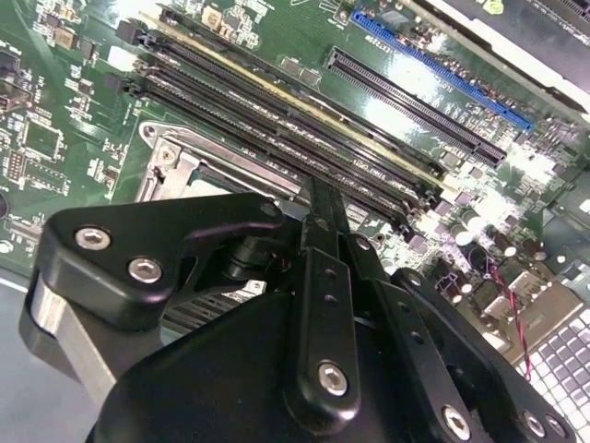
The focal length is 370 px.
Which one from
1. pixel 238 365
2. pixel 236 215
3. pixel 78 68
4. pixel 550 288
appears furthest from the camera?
pixel 550 288

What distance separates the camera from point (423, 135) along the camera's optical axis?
17.0 cm

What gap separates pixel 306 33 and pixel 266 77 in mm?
24

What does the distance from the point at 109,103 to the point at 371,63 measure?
120mm

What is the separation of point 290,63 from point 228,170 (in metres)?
0.057

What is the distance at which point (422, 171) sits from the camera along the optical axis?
0.569 ft

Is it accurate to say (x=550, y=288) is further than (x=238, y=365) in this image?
Yes

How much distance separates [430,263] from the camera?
0.665 feet

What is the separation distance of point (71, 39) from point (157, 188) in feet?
0.238

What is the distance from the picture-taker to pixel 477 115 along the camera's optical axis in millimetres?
165

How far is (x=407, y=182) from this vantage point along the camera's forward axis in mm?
176

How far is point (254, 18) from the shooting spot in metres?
0.150

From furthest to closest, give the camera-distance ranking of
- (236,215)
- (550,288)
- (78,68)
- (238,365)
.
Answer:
1. (550,288)
2. (78,68)
3. (236,215)
4. (238,365)

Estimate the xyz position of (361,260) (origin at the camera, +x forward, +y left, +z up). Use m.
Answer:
(0.115, -0.022, -0.013)

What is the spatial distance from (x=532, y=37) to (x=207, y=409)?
0.107 m

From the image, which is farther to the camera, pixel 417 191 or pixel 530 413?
pixel 417 191

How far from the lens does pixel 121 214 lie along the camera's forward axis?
3.15 inches

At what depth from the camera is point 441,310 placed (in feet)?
0.354

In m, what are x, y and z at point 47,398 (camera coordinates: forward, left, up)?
(0.174, 0.119, -0.086)

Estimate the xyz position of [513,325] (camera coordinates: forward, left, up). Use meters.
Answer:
(0.195, -0.119, -0.057)

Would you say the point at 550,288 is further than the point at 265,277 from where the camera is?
Yes

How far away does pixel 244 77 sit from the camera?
159mm

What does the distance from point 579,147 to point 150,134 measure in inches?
7.98
